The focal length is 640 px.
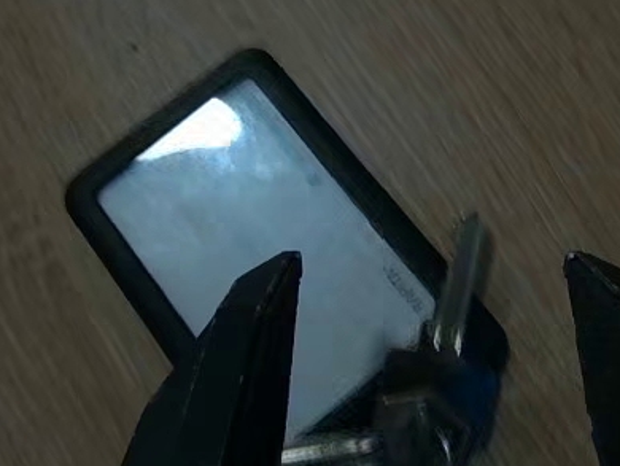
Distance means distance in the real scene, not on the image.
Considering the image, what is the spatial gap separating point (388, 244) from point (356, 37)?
59mm

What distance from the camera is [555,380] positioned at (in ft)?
0.483

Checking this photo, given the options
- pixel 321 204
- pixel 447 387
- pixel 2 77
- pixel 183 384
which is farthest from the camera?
pixel 2 77

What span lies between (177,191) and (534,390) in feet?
0.341

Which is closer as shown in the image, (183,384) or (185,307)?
(183,384)

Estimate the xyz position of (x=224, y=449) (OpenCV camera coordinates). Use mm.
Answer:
(-9, 23, 70)

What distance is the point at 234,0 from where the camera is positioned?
0.185 meters

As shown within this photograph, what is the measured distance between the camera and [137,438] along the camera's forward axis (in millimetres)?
73

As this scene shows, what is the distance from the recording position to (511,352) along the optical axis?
0.151 metres

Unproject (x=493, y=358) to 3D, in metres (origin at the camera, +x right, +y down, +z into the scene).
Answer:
(0.044, 0.030, 0.150)

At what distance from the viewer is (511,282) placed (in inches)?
6.04

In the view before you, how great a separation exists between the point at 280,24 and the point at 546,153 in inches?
3.21

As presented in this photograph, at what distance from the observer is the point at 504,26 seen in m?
0.167

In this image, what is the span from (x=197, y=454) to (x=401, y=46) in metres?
0.131

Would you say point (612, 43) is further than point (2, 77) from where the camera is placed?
No

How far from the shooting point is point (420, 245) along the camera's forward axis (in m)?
0.158

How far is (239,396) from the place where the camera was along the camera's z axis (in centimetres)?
7.6

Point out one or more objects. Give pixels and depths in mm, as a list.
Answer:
- black-framed card holder (256, 213): 169 mm
